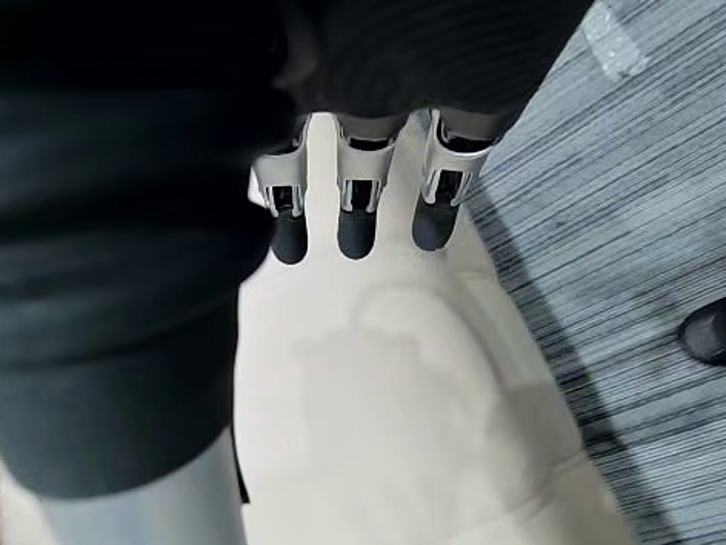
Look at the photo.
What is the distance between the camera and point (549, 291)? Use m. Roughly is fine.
It's 0.62 m away.
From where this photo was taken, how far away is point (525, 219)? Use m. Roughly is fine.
The camera is 0.64 m from point (525, 219).
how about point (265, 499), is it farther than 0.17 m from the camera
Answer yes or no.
Yes
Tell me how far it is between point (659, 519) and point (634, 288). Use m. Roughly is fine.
Best guess: 0.26 m.
